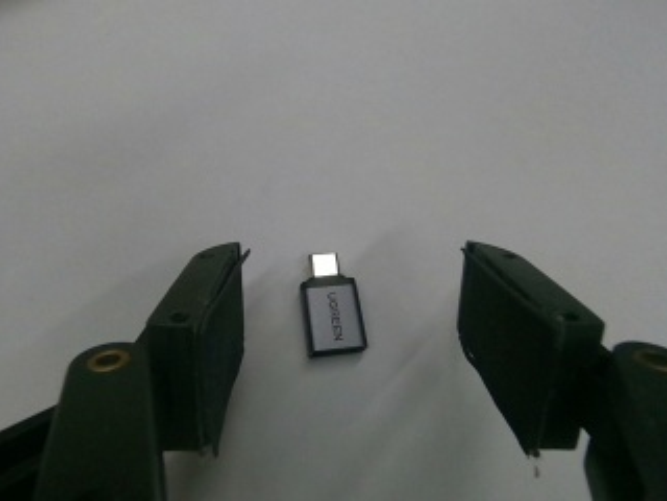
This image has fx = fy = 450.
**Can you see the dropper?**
no

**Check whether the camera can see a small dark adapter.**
yes

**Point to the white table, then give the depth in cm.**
(x=73, y=134), 12.8 centimeters

